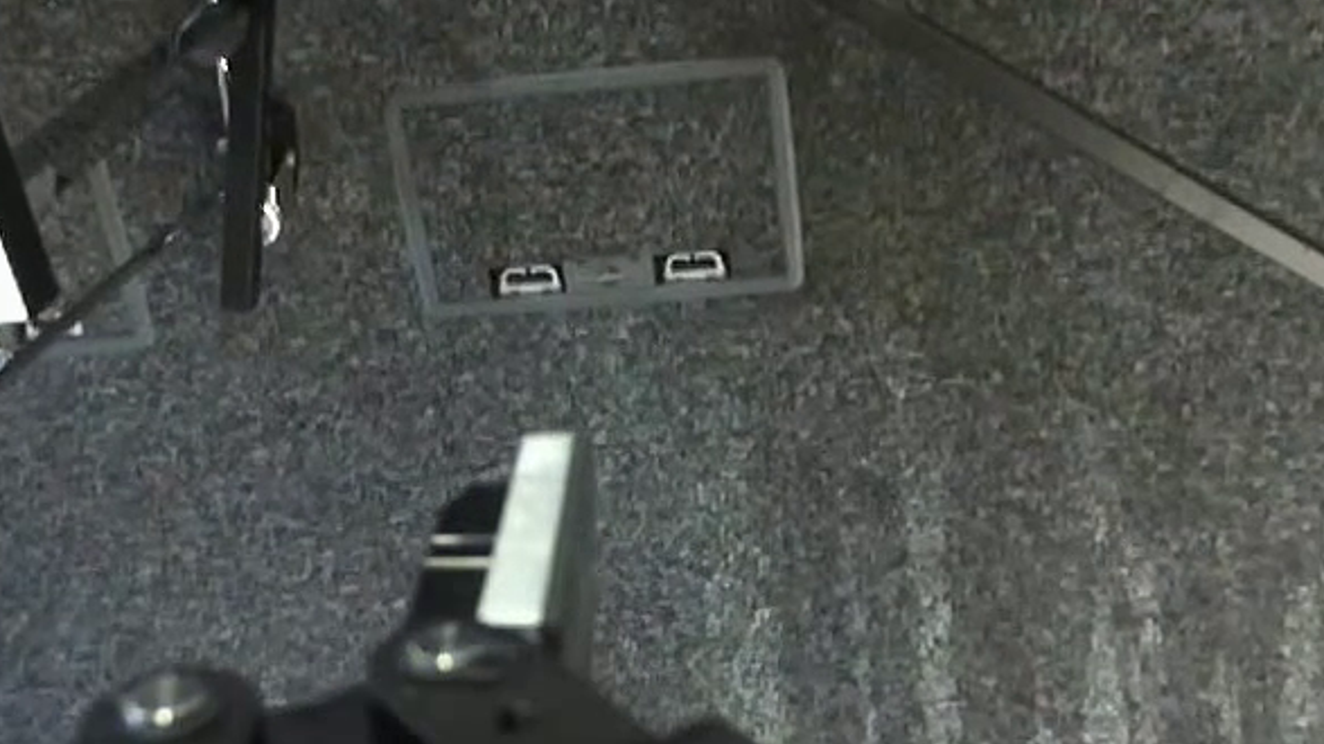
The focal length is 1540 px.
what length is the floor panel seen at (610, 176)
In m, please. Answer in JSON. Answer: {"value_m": 0.35}
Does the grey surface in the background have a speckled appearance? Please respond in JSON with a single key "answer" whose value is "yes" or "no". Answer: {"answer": "yes"}
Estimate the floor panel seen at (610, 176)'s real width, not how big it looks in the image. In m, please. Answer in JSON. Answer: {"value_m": 0.22}
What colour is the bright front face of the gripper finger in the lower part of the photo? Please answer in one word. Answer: White
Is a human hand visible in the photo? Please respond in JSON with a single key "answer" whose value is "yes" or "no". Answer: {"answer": "no"}
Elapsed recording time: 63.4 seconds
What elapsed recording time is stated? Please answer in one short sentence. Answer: The stated elapsed recording time is 63.4 seconds.
